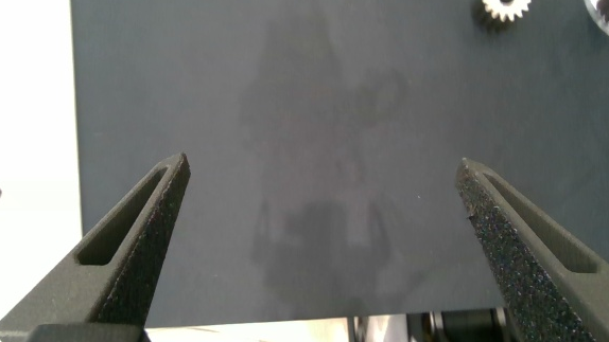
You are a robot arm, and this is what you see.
Operator: Need depth of the point at x=410, y=207 from the camera.
Robot: 34.0cm.
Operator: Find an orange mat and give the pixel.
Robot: Orange mat not found.
Operator: From where this photo was taken, how far away is the point at x=473, y=24?
Robot: 34.8cm.
